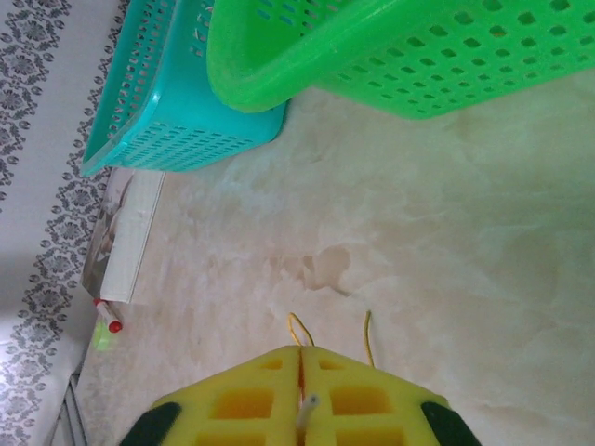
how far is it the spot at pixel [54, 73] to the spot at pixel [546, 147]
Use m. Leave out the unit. 0.716
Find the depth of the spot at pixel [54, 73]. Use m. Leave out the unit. 0.600
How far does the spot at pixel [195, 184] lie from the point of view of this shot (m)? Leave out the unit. 0.407
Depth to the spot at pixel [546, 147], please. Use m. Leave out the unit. 0.136
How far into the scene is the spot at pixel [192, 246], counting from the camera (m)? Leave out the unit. 0.368
